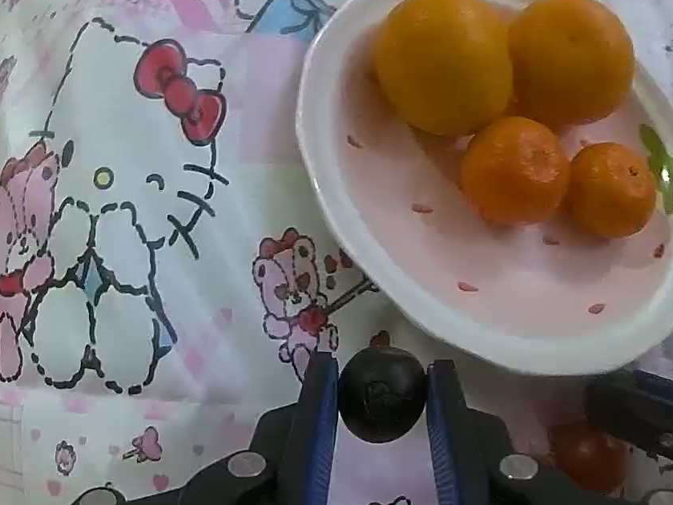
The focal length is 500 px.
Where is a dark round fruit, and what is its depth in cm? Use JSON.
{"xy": [383, 382], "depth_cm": 11.2}
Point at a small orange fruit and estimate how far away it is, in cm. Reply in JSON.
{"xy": [441, 53], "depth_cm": 16.7}
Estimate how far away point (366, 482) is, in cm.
15.9
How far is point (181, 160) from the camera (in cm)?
16.3
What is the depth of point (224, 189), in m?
0.170
